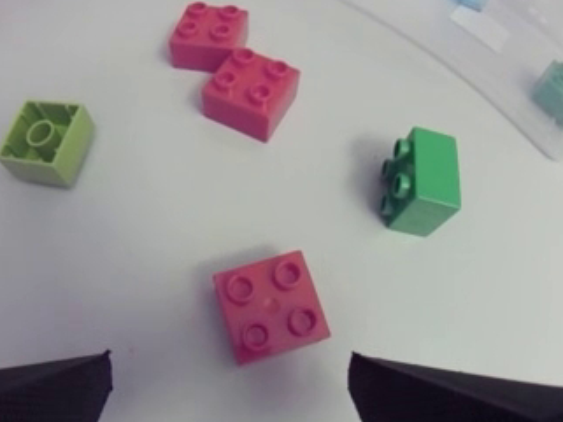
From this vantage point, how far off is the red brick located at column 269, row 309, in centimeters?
12.9 cm

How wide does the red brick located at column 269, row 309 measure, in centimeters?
3.2 cm

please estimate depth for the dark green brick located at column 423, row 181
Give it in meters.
0.128 m

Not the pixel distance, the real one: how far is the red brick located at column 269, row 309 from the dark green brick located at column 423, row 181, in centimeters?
7.1 cm

